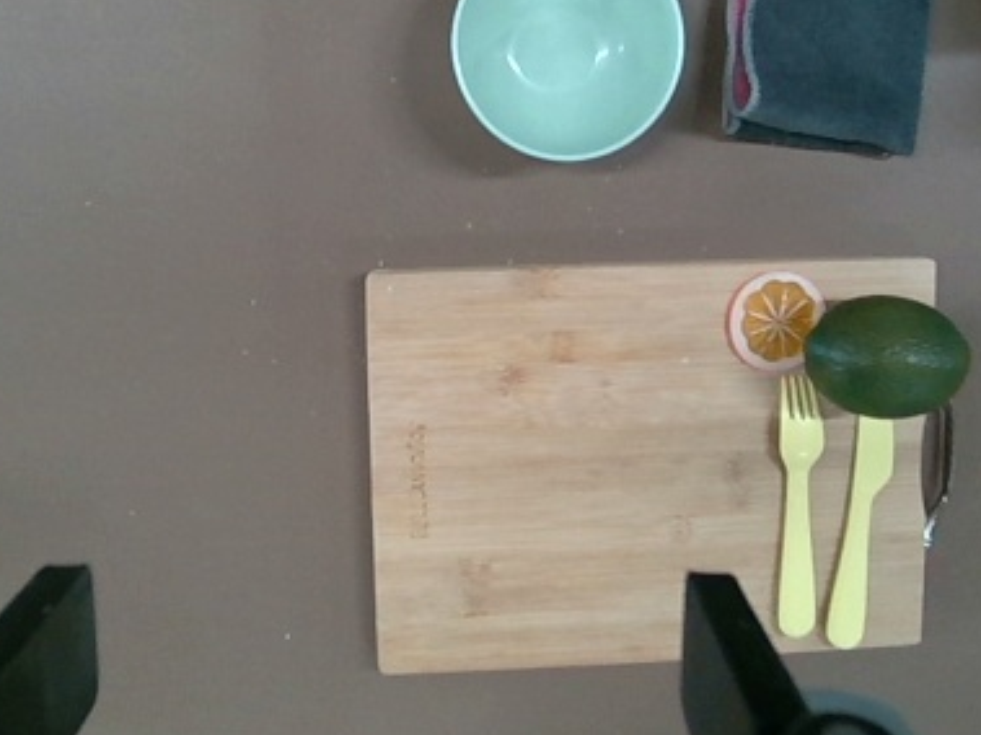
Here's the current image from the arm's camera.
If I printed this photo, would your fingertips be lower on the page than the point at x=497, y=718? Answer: No.
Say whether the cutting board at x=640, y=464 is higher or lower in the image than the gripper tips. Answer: The cutting board at x=640, y=464 is higher in the image.
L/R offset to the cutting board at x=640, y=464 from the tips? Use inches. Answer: Roughly 4.6 in to the right for the cutting board at x=640, y=464.
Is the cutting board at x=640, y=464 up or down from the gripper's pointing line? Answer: For pointing at the cutting board at x=640, y=464, the required vertical shift in the end effector's frame is down.
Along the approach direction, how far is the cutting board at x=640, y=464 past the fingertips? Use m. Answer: Approx. 0.401 m.
